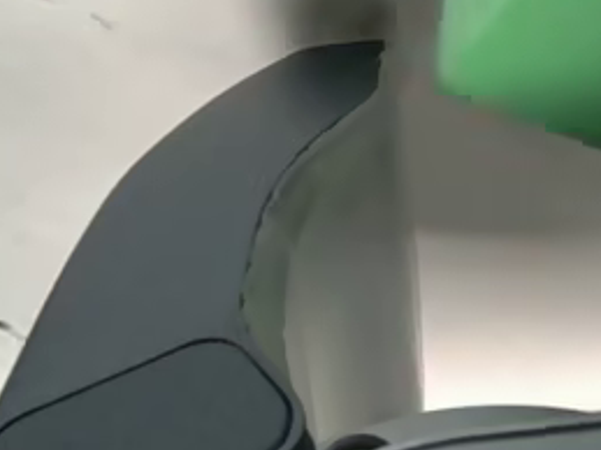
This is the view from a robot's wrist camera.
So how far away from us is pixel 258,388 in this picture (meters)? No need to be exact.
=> 0.07 meters or so.
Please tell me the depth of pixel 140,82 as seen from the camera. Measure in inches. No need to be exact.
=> About 6 inches from the camera.
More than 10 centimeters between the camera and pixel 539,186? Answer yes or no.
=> yes
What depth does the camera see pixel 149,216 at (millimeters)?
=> It's 92 millimeters away.
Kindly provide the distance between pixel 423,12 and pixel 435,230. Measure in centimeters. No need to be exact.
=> Around 6 centimeters.
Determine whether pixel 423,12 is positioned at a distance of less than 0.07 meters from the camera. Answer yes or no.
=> no
